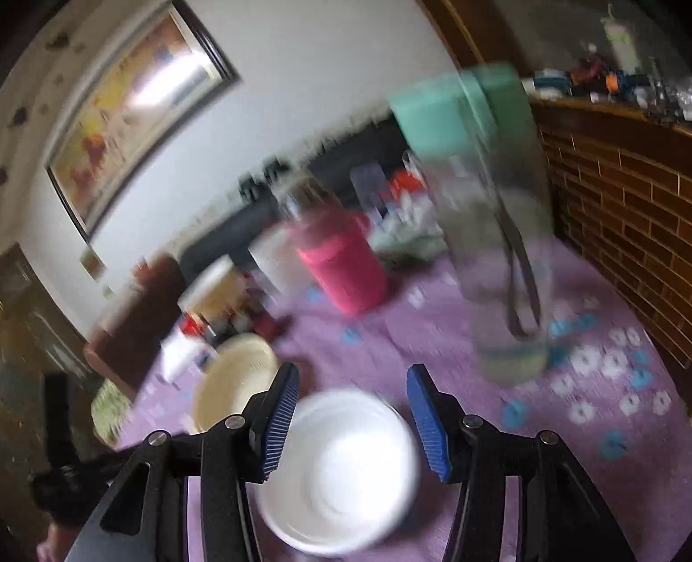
Q1. Range to the point at [160, 268]?
A1. Roughly 62.8 in.

Q2. In terms of distance to the camera, which is greater: the point at [508, 90] or the point at [436, 330]?
A2. It would be the point at [436, 330].

Q3. Give me the depth of the point at [493, 376].
A3. The camera is 7.2 in from the point at [493, 376].

